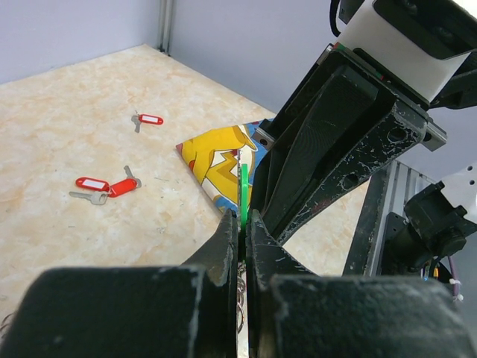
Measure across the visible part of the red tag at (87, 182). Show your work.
Real size ≈ 4.9 cm
Opposite edges: (76, 180), (109, 187)
Size in the image = √((109 - 76)² + (187 - 180)²) = 34 px
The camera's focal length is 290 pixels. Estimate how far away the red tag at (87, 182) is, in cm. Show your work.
Distance = focal length · real size / size in the image = 290 · 4.9 / 34 = 41.8 cm
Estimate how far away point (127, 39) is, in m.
0.762
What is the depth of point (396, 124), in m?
0.134
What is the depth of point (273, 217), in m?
0.161
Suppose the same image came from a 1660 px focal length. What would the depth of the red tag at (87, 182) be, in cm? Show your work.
Distance = focal length · real size / size in the image = 1660 · 4.9 / 34 = 239.2 cm
